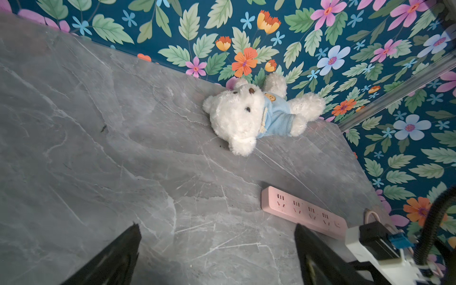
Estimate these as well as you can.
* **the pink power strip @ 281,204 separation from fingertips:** 26 cm
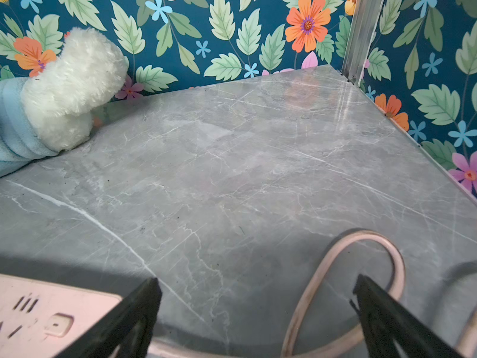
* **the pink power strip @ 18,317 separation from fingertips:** 17 cm
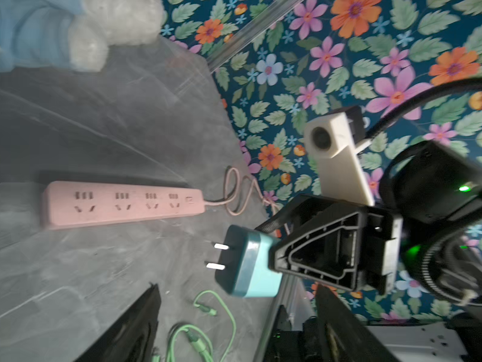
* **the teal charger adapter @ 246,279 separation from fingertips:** 3 cm
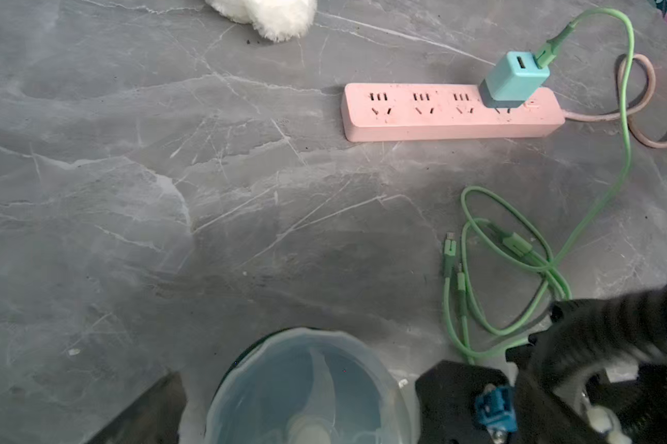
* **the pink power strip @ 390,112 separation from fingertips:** 25 cm
